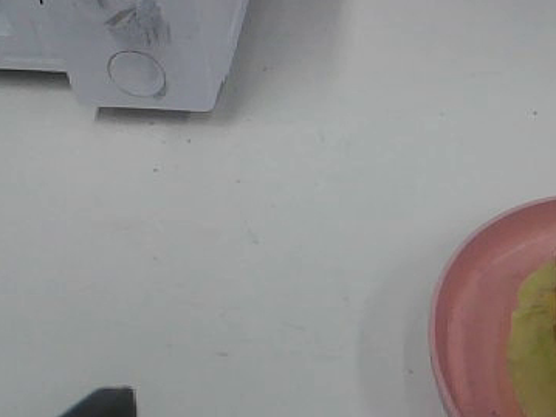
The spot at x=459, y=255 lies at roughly 404 mm from the camera.
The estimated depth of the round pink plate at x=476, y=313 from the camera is 401 mm.
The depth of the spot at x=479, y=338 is 391 mm.
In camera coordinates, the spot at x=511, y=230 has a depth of 425 mm.
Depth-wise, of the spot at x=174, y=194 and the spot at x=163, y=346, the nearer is the spot at x=163, y=346.
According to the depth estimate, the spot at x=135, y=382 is 405 mm from the camera.
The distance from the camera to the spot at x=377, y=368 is 397 mm.
